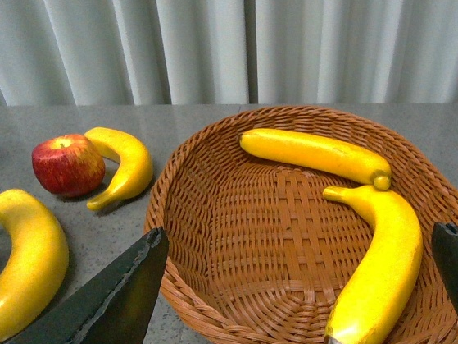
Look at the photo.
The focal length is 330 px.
- If the banana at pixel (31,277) were nudged away from the picture's centre line, which way would it travel, right or left?
1) right
2) left
- 2
- Sliding the camera sideways to centre the banana, which way should it move, left or right?
1) right
2) left
- 2
